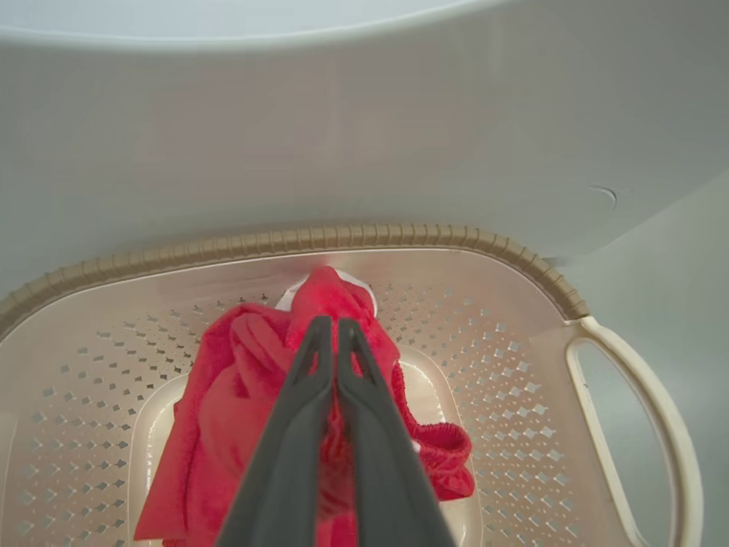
Euclidean the spot at x=310, y=161–the basket at x=313, y=239 (centimetres): 3.5
Euclidean the spot at x=701, y=444–the spot at x=711, y=298 (centimetres): 14.8
Euclidean the spot at x=512, y=433–the spot at x=86, y=191 (centimetres): 23.0
Euclidean the spot at x=5, y=52–the spot at x=7, y=331 (centimetres): 11.7
depth at the spot at x=86, y=191 (centimetres): 15.0
the spot at x=512, y=433 depth (from camera) (centimetres): 19.0
more distant of the basket at x=313, y=239 / the spot at x=701, y=444: spot at x=701, y=444
